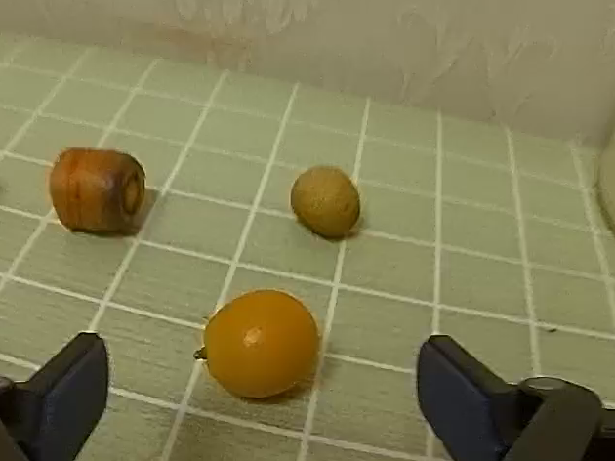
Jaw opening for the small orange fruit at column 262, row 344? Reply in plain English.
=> The width of the small orange fruit at column 262, row 344 is 35 millimetres.
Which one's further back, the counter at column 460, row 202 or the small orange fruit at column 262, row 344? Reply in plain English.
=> Of the counter at column 460, row 202 and the small orange fruit at column 262, row 344, the camera is farther from the counter.
